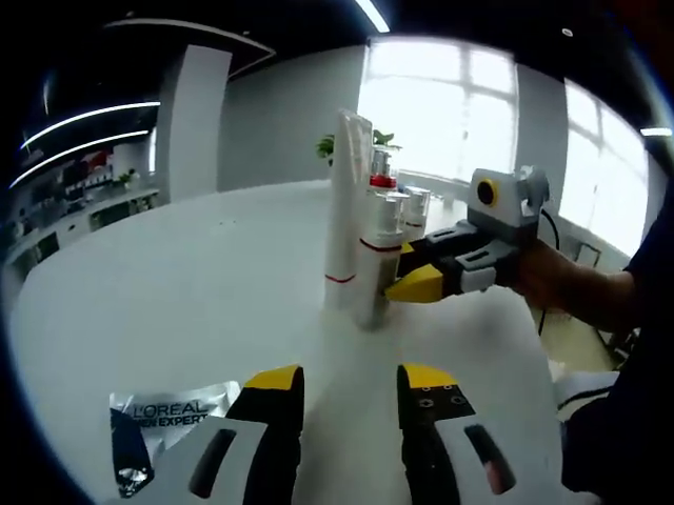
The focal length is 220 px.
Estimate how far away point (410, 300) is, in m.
0.182
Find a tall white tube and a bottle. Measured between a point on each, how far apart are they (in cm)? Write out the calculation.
Tall white tube: pixel (352, 155), depth ≈ 16.0 cm
Bottle: pixel (380, 244), depth ≈ 17.5 cm
Difference in the image plane ≈ 7.4 cm
Depth difference = 17.5 − 16.0 = 1.5 cm
Straight-line distance = √(difference in the image plane² + depth difference²) = √(7.4² + 1.5²) = 7.6 cm
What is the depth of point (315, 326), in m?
0.194
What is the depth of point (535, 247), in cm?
16.5
